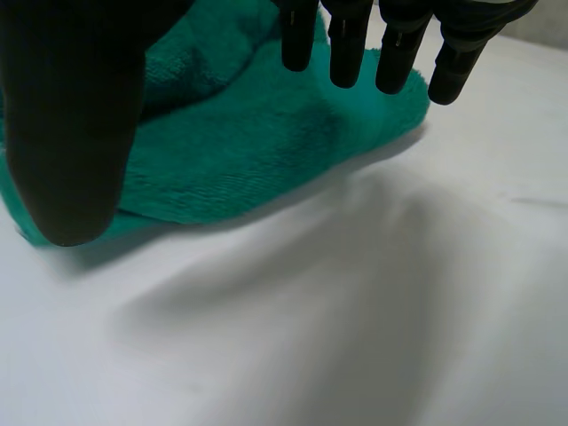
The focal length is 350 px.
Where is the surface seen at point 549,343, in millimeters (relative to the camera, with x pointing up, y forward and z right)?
(-57, 146, 113)

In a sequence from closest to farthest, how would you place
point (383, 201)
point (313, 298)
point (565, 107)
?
point (313, 298)
point (383, 201)
point (565, 107)

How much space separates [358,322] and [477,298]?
2.28 inches

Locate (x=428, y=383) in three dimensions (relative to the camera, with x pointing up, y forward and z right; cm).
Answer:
(-6.9, 13.7, 5.8)

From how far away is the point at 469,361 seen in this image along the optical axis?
14.2 centimetres

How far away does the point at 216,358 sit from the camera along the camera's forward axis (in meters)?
0.14

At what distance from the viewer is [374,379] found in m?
0.14

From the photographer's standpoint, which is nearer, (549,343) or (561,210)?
(549,343)

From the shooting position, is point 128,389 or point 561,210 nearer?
point 128,389

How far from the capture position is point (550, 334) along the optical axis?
14.9 centimetres

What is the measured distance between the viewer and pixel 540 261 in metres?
0.18

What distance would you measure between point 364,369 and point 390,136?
0.18m

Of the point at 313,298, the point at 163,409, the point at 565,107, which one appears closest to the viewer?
the point at 163,409

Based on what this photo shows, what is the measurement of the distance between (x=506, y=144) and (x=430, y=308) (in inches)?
7.77

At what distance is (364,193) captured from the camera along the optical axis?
0.21 meters

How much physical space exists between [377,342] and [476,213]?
0.361 ft

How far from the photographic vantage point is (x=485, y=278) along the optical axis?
170 mm

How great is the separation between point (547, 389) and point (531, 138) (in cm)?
24.0

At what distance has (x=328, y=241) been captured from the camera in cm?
18.6

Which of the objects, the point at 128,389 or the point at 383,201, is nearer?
the point at 128,389

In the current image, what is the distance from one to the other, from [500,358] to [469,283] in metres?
0.04

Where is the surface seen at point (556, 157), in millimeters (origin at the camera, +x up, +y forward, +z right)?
(42, 278, 222)

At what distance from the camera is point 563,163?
10.68 inches
